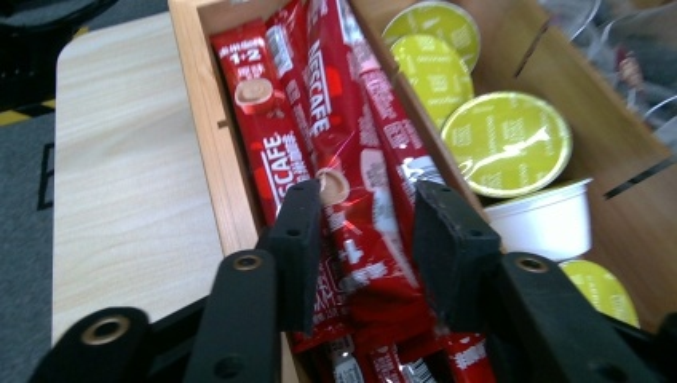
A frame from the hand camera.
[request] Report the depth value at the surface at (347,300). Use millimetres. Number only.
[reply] 98
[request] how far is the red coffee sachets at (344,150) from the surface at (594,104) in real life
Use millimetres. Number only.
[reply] 102
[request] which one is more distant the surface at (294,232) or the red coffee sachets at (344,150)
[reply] red coffee sachets at (344,150)
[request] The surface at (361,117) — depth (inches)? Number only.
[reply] 4.7
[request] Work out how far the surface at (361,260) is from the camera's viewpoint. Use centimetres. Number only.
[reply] 9.4
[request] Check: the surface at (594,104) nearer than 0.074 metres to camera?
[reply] no
